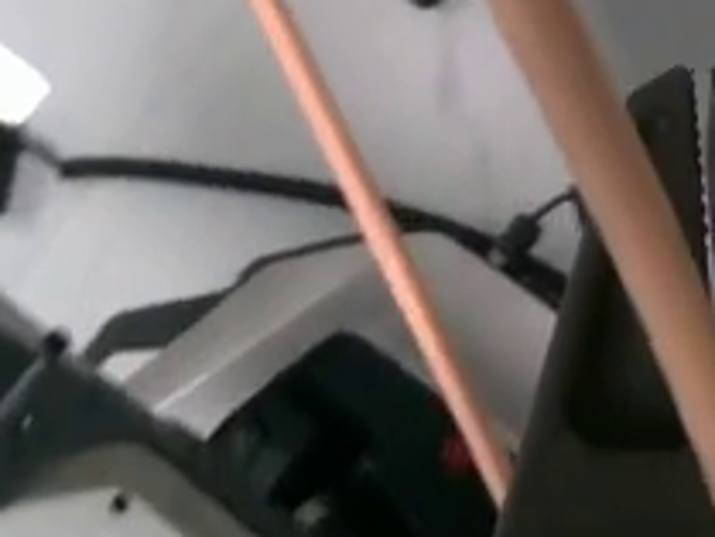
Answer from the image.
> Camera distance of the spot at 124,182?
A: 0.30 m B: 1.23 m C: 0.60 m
B
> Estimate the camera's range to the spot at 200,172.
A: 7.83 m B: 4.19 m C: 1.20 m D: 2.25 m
C
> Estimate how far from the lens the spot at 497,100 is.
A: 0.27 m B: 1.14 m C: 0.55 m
B
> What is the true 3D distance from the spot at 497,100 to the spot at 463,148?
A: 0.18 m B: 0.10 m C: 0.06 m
C
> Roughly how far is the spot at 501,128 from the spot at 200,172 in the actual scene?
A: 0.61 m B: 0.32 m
B
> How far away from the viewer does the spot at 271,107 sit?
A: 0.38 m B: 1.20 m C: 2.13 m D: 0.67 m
B
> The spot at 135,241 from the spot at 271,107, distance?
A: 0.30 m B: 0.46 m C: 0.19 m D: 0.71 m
C
